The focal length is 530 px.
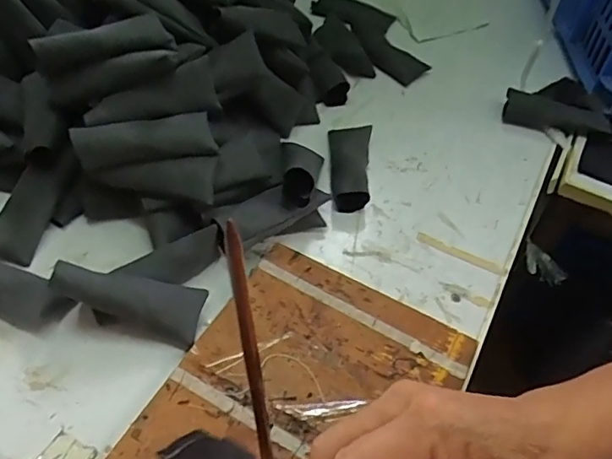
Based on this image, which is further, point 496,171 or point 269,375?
point 496,171

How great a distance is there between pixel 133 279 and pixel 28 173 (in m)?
0.15

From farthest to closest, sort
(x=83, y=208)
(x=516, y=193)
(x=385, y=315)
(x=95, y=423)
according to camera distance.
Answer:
(x=516, y=193) > (x=83, y=208) > (x=385, y=315) > (x=95, y=423)

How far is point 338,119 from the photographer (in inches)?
21.48

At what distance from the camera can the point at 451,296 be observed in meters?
0.43

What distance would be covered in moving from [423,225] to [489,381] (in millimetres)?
518

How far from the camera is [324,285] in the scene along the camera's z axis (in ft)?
1.35

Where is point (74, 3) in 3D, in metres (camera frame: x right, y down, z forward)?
(-0.209, -0.205, 0.477)

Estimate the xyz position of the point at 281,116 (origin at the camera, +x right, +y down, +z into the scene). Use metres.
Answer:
(-0.024, -0.111, 0.517)

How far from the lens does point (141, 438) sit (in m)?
0.33

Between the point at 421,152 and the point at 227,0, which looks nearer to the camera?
the point at 227,0

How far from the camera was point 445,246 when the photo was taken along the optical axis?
0.46 meters

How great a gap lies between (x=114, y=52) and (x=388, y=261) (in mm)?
279

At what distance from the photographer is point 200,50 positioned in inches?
17.94

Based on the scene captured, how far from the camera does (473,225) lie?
18.53 inches

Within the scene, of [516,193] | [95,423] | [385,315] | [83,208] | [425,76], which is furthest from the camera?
[425,76]

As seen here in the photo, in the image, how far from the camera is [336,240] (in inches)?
18.06

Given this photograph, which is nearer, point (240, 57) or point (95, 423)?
point (95, 423)

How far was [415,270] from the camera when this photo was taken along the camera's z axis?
0.44m

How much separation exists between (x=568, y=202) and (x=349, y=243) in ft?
0.78

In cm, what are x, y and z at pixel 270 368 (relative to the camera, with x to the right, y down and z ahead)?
(-2.5, 9.7, 36.7)

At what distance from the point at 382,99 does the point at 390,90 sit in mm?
19

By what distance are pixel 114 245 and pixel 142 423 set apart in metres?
0.16
